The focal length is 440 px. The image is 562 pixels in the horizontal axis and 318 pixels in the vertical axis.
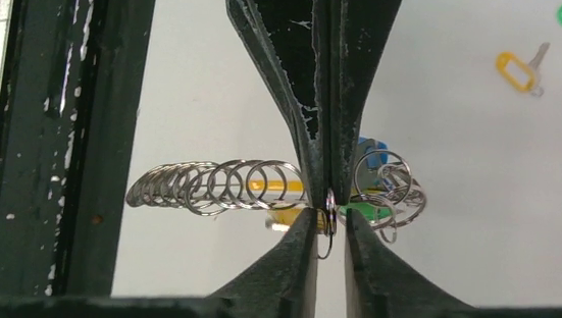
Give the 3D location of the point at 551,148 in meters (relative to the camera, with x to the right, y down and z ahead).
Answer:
(0.282, -0.011, 0.424)

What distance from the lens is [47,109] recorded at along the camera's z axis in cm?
33.6

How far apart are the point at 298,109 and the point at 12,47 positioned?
28.9 centimetres

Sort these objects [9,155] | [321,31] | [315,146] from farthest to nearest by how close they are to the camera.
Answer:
[9,155] > [315,146] > [321,31]

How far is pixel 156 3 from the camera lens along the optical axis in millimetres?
348

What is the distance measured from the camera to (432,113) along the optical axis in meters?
0.396

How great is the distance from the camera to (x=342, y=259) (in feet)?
1.256

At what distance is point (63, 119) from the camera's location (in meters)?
0.338

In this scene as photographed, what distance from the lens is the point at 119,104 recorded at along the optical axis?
13.82 inches

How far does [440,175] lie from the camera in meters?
0.400

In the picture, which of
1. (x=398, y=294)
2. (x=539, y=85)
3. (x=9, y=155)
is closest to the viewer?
(x=398, y=294)

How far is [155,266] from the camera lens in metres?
0.356

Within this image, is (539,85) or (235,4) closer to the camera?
(235,4)

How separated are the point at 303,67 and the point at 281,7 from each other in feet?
0.055

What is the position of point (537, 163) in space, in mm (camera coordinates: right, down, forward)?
(264, 5, 422)

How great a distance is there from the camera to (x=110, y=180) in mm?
352

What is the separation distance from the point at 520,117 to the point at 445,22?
12.4 cm

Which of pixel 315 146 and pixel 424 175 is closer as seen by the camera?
pixel 315 146

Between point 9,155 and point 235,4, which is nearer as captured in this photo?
point 235,4

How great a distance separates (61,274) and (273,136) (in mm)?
190

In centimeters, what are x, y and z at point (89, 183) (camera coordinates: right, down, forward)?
(-14.2, 1.9, 34.9)

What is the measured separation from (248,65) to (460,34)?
203mm

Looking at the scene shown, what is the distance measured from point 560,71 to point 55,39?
1.501ft
